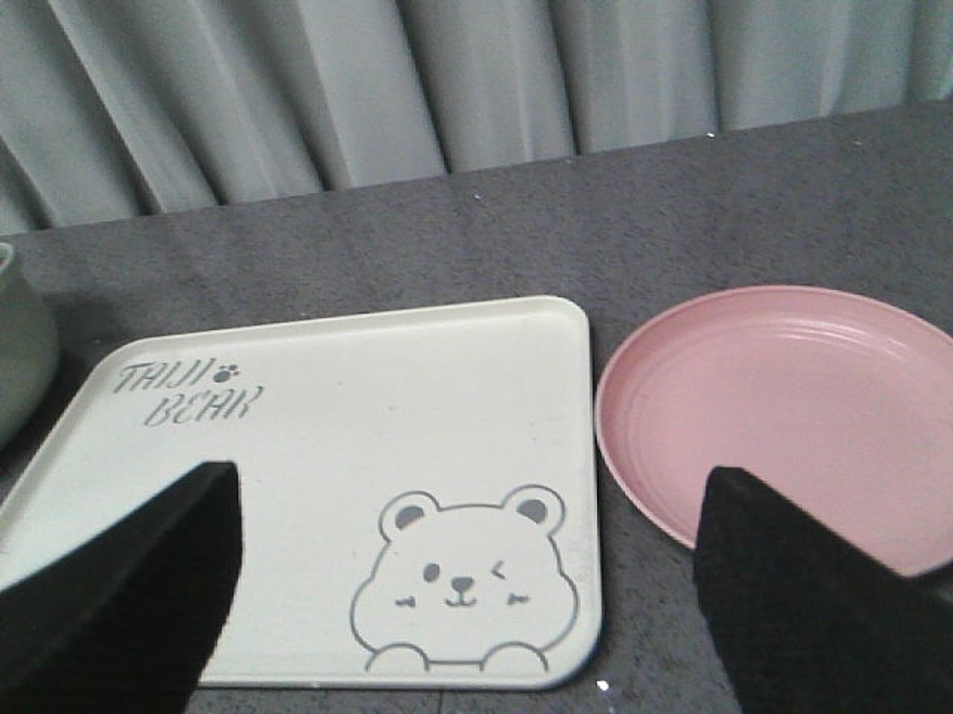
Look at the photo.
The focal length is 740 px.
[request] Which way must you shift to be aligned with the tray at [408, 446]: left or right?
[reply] left
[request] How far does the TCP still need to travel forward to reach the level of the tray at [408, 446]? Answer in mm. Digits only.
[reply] 302
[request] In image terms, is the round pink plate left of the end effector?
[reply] No.
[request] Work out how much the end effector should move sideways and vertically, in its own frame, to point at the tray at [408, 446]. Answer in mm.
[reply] left: 38, down: 160
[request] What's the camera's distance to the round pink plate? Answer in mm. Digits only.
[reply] 424
